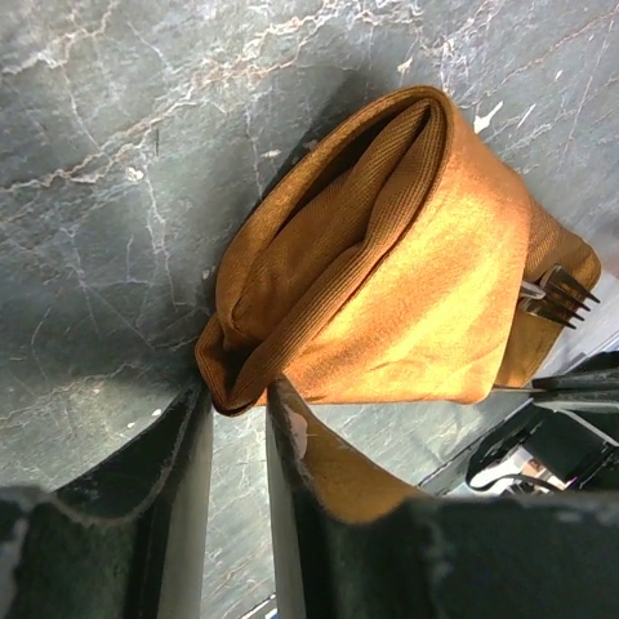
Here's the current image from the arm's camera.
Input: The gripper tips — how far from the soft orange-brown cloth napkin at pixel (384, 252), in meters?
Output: 0.057 meters.
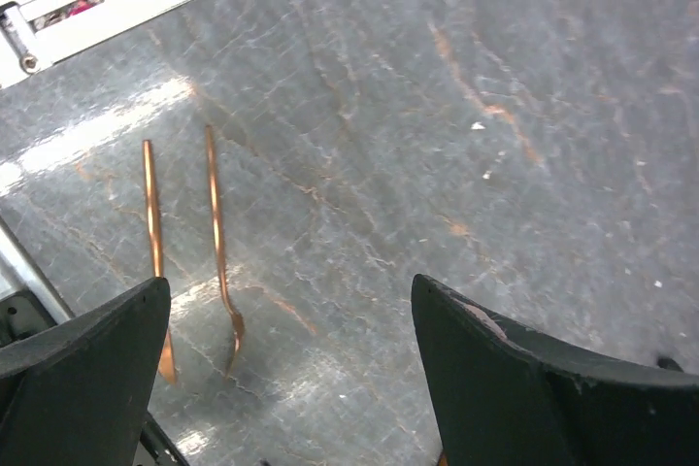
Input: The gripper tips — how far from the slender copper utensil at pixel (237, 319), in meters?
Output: 0.234 meters.
